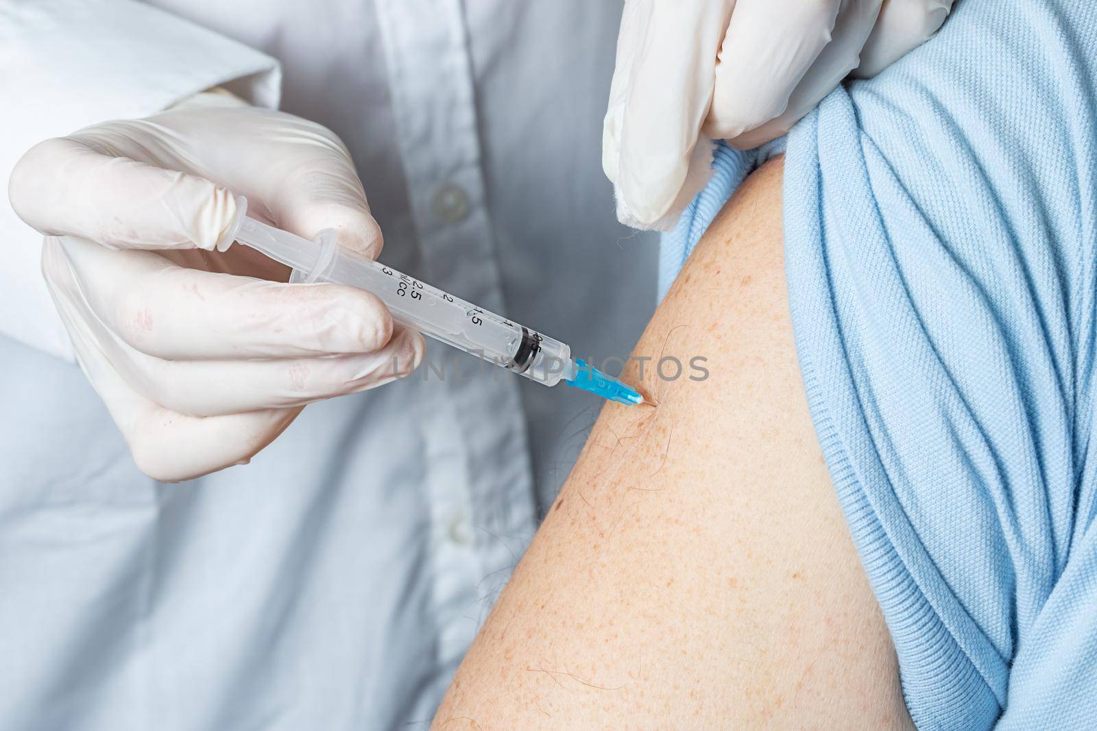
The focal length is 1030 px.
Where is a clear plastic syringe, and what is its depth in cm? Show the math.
Location: (428, 308)
Edges: (234, 222), (642, 400)
Size in pixels = √((642 − 234)² + (400 − 222)²) = 445 px
Actual size ≈ 11.0 cm
Depth = focal length × actual size / size in pixels = 1030 × 11.0 / 445 = 25.5 cm
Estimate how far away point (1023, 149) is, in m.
0.223
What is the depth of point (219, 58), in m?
0.302
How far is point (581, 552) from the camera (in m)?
0.239
